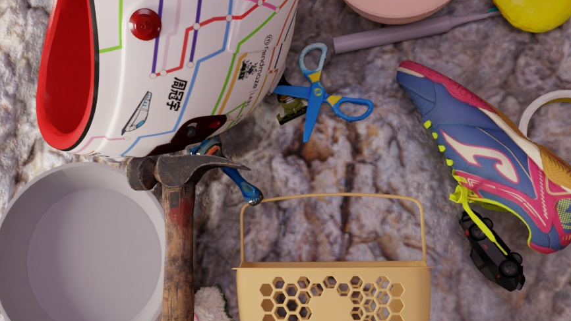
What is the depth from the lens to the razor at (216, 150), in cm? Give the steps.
Edges: (199, 144), (263, 198)
Actual size across the view ≈ 9.2 cm
Apparent size = √((263 − 199)² + (198 − 144)²) = 84 px
Focal length ≈ 610 px
Distance = focal length × actual size ÷ apparent size = 610 × 9.2 ÷ 84 = 66.8 cm
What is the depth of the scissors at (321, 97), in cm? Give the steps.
Edges: (305, 47), (364, 118)
Actual size across the view ≈ 10.4 cm
Apparent size = √((364 − 305)² + (118 − 47)²) = 92 px
Distance = focal length × actual size ÷ apparent size = 610 × 10.4 ÷ 92 = 69.0 cm
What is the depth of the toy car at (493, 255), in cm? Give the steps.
Edges: (461, 215), (522, 287)
Actual size across the view ≈ 9.6 cm
Apparent size = √((522 − 461)² + (287 − 215)²) = 94 px
Distance = focal length × actual size ÷ apparent size = 610 × 9.6 ÷ 94 = 62.3 cm
